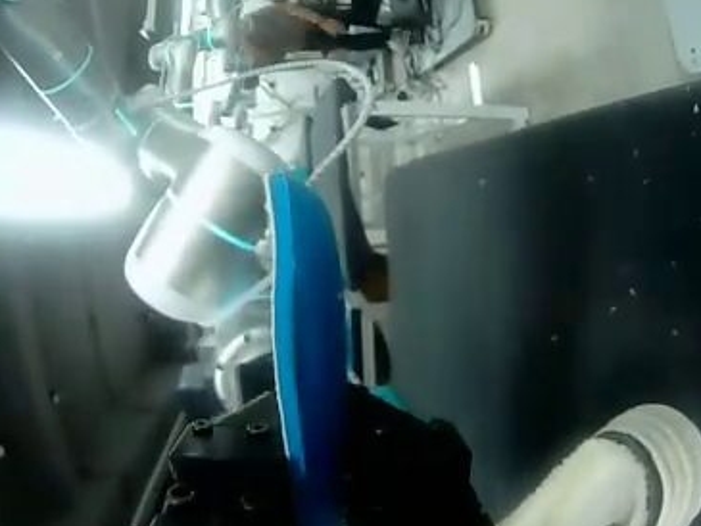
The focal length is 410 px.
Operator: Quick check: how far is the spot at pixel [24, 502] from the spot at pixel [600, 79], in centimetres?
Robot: 416.6 cm
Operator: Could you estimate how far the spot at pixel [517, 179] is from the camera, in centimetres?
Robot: 29.0 cm
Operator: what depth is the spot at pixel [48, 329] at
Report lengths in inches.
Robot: 118.1 in
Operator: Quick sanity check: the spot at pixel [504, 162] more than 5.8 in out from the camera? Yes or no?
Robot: Yes
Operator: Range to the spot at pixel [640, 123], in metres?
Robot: 0.159 m
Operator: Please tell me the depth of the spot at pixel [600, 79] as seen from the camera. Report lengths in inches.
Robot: 36.2 in
